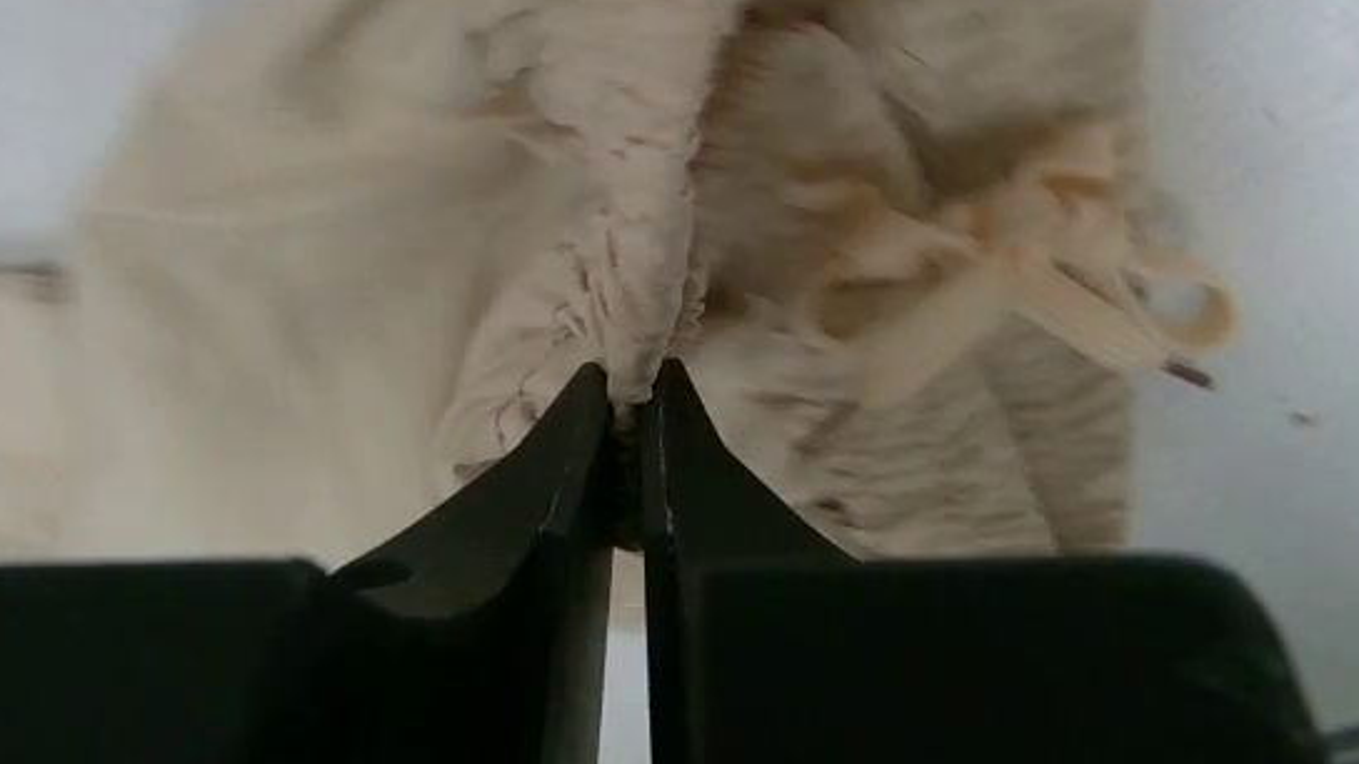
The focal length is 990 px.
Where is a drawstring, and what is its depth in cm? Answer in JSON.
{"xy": [1040, 248], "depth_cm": 18.1}
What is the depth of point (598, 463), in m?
0.108
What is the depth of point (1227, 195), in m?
0.185
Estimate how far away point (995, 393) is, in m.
0.201
